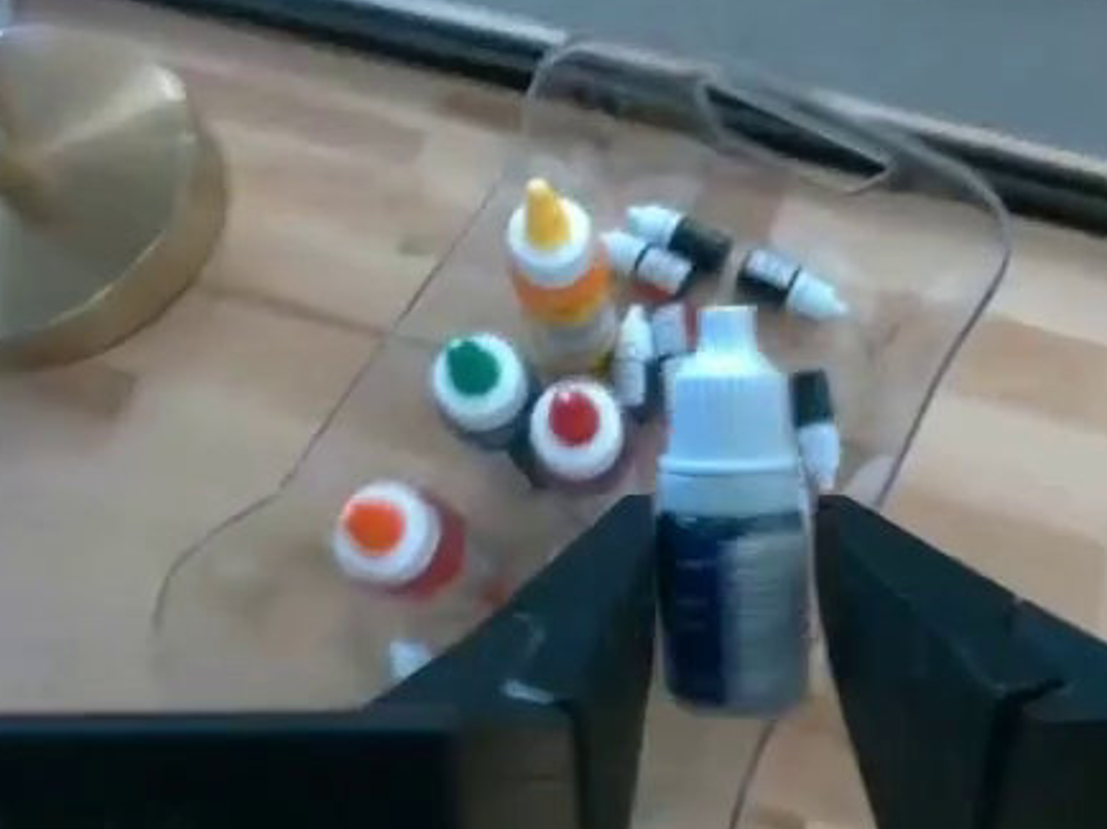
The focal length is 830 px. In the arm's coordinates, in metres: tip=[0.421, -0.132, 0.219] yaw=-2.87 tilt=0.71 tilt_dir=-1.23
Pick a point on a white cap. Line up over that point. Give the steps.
White cap: pixel (728, 404)
Where the gripper would land: (753, 542)
Error right in the picture ≈ -0.003 m
Error up in the picture ≈ 0.012 m
Picture right, in the arm's axes = (cos(yaw), sin(yaw)) = (cos(-2.87), sin(-2.87)) = (-0.963, -0.268)
Picture up, in the arm's axes = (-sin(yaw), cos(yaw)) = (0.268, -0.963)
Move = error right * picture right + error up * picture up = -0.003 * (-0.963, -0.268) + 0.012 * (0.268, -0.963) = (0.006, -0.011) m
New position = tip + move = (0.421, -0.132) + (0.006, -0.011) = (0.427, -0.143) m
Length of the move = sqrt(0.006^2 + (-0.011)^2) = 0.013 m
Lined up already (within 0.02 m)? 0.013 < 0.02, so yes
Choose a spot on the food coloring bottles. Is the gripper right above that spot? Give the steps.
Food coloring bottles: pixel (577, 429)
Where the gripper would land: (753, 542)
Error right in the picture ≈ -0.047 m
Error up in the picture ≈ 0.057 m
Picture right, in the arm's axes = (cos(yaw), sin(yaw)) = (cos(-2.87), sin(-2.87)) = (-0.963, -0.268)
Picture up, in the arm's axes = (-sin(yaw), cos(yaw)) = (0.268, -0.963)
Move = error right * picture right + error up * picture up = -0.047 * (-0.963, -0.268) + 0.057 * (0.268, -0.963) = (0.061, -0.042) m
New position = tip + move = (0.421, -0.132) + (0.061, -0.042) = (0.482, -0.174) m
Length of the move = sqrt(0.061^2 + (-0.042)^2) = 0.074 m
Lined up (within 0.02 m)? 0.074 >= 0.02, so no
